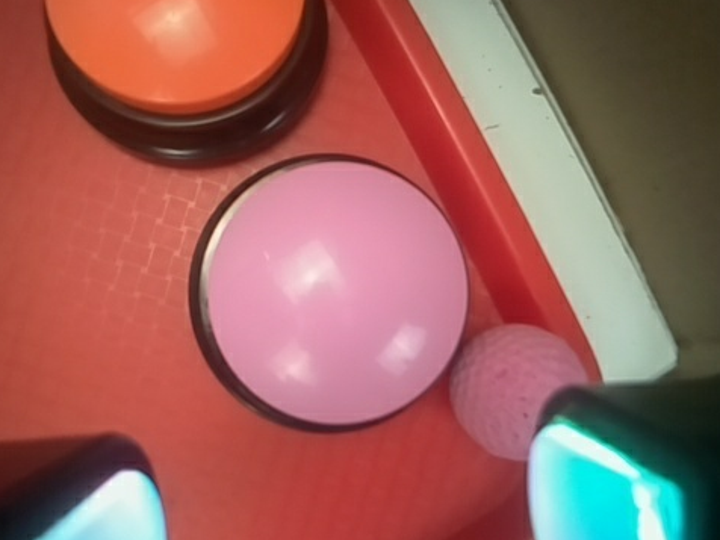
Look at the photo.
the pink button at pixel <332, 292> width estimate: 0.073 m
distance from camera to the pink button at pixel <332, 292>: 0.130 m
